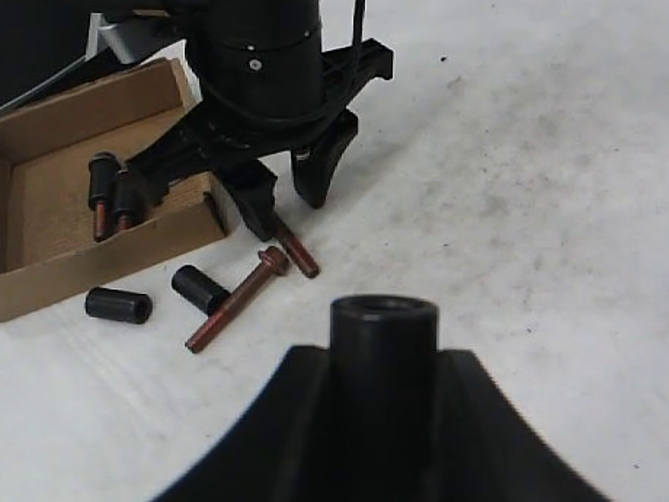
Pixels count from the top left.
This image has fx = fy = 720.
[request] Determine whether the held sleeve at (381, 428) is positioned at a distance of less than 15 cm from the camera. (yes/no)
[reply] yes
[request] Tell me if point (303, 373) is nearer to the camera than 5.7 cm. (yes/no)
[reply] no
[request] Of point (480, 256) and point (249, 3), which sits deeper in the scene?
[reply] point (480, 256)
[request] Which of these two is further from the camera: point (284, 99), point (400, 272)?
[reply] point (400, 272)
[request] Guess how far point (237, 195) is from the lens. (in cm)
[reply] 40.3
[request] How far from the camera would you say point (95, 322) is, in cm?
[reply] 43.9
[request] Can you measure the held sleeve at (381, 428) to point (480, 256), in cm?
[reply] 30.2
